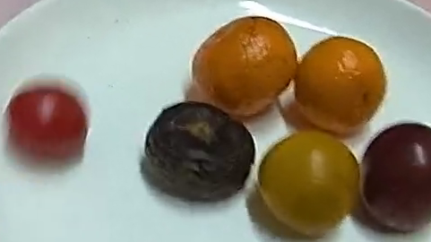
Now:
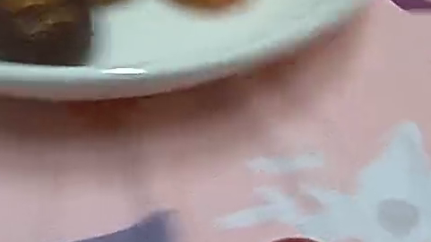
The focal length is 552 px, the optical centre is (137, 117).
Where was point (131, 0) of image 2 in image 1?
out of view
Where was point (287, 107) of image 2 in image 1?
out of view
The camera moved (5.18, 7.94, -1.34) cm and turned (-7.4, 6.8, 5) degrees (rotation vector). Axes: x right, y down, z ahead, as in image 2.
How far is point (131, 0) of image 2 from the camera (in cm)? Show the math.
In image 1: out of view, so can't triangulate
Estimated depth ≈ 20.0 cm
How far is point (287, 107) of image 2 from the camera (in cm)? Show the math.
In image 1: out of view, so can't triangulate
Estimated depth ≈ 17.9 cm
